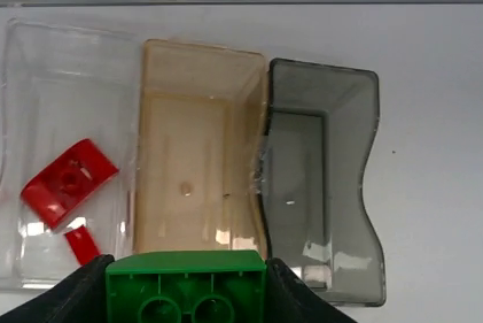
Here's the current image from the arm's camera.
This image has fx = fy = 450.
Question: With 40 centimetres more along my pointing direction, would I still be short of the orange-tinted box located at <199, 62>? True or false?
Answer: False.

Question: With respect to the TCP, which is closer, the smoky grey box located at <359, 186> or the green brick located at <186, 310>?
Answer: The green brick.

Question: how far is the red brick located at <68, 181> in front of gripper along the direction its pointing
Answer: Approx. 12 centimetres.

Question: How far do the fingertips need to slide left or right to match up with the red brick located at <68, 181>?
Answer: Left by 8 centimetres.

